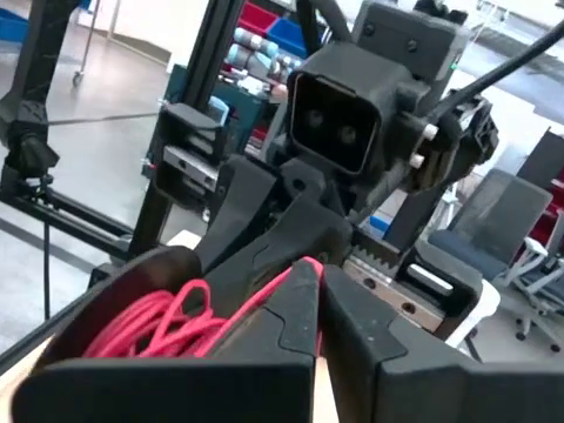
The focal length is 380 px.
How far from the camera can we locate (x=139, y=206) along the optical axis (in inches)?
93.02

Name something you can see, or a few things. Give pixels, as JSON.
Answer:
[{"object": "red strand", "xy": [279, 282]}]

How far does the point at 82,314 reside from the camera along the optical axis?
91 mm

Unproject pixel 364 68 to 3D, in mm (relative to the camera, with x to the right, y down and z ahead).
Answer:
(37, -63, 168)

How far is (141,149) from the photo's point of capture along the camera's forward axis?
3234 mm

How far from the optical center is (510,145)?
4.350 metres

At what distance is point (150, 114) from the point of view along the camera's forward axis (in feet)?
13.891

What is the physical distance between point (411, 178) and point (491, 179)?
2847mm

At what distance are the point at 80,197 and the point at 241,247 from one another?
90.90 inches

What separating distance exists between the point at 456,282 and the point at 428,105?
0.083 metres

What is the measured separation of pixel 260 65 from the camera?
2300mm

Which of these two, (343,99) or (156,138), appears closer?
(343,99)

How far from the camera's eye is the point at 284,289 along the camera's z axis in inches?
3.37

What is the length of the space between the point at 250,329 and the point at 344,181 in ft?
0.442

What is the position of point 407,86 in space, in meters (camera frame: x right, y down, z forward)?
(0.055, -0.055, 0.166)

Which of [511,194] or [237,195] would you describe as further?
[511,194]

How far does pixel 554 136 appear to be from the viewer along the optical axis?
3.911 m

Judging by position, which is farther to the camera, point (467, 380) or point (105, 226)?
point (105, 226)
